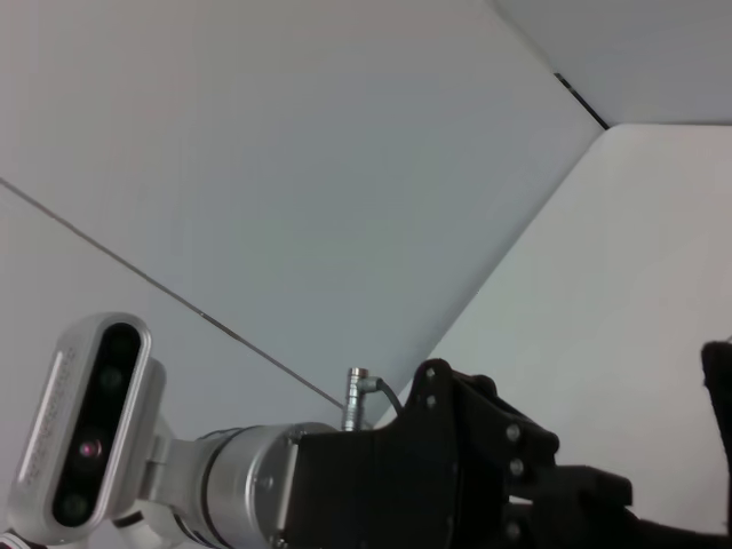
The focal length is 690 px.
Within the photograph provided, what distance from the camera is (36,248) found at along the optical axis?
1.915 ft

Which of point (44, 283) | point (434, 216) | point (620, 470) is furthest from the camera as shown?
point (434, 216)

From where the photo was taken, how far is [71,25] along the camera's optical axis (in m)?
0.548

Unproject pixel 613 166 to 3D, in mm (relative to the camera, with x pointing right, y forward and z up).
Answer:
(228, 664, 105)

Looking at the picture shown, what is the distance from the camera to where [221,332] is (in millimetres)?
653

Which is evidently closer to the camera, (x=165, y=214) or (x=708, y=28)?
(x=708, y=28)

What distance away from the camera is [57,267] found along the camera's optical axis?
0.593 metres

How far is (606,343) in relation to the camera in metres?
0.527

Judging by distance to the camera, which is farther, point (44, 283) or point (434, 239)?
point (434, 239)

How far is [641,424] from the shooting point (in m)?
0.458

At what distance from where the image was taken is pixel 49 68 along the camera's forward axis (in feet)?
1.807

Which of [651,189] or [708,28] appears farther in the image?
[651,189]

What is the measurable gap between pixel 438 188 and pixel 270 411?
27.9 centimetres

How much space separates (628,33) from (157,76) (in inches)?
15.17

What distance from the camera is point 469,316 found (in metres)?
0.700

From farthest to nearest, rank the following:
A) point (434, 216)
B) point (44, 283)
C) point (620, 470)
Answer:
point (434, 216) → point (44, 283) → point (620, 470)

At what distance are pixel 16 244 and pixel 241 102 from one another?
22.1cm

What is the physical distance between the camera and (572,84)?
0.693 metres

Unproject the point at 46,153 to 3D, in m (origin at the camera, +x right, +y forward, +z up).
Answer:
(-0.265, 0.566, 0.099)

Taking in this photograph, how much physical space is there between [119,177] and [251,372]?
0.716 ft

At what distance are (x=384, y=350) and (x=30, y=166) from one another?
0.366 metres

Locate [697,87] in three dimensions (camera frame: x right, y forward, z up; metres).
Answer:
(0.262, 0.568, 0.153)

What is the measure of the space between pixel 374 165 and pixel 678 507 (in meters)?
0.392
